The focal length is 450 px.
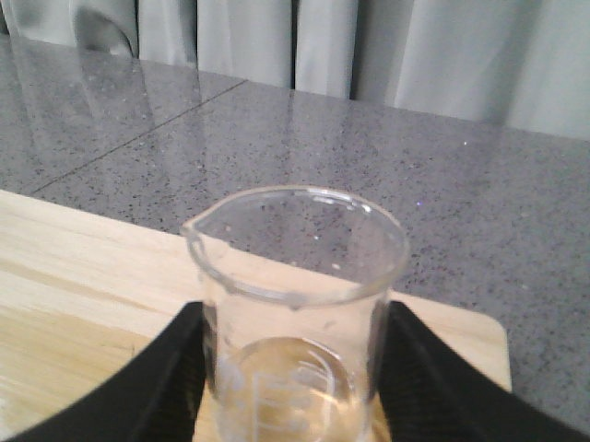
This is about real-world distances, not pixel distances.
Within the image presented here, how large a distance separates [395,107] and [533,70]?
131 millimetres

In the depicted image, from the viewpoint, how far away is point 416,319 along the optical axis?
0.10 metres

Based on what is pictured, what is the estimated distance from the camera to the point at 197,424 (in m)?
0.14

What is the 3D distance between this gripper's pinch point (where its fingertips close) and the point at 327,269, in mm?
42

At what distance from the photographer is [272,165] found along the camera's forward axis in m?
0.34

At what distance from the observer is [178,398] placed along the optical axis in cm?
8.6

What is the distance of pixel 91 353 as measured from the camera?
6.24 inches

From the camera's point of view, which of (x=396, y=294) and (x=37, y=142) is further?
(x=37, y=142)

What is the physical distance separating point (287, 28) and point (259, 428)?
1.476 feet

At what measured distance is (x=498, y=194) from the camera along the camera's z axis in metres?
0.32

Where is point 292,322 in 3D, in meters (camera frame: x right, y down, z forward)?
(-0.001, 0.024, 0.098)

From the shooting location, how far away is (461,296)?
224 millimetres

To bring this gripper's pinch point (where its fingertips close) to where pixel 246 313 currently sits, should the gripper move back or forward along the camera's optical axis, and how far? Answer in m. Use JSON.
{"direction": "back", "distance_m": 0.022}

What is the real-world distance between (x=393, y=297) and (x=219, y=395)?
0.10 meters

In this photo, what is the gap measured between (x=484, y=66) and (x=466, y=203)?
0.19m

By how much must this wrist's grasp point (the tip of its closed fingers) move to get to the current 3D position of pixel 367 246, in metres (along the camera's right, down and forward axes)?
(0.020, -0.021, 0.021)

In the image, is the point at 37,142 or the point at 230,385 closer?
the point at 230,385

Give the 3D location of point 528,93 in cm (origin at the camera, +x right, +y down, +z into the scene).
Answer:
(22.3, -11.5, 44.2)

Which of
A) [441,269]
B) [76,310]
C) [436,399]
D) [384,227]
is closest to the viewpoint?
[436,399]

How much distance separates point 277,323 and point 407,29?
414 mm

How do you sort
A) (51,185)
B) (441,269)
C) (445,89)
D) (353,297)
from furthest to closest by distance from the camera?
(445,89) → (51,185) → (441,269) → (353,297)

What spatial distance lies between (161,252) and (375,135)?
9.70 inches

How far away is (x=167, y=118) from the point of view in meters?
0.40

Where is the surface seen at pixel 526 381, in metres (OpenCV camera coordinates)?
(0.091, 0.068, 0.182)

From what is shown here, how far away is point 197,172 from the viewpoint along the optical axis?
0.32 meters

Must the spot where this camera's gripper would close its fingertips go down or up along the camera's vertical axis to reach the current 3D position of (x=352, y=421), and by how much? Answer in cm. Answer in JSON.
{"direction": "down", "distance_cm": 2.1}

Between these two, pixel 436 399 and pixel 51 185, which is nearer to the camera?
pixel 436 399
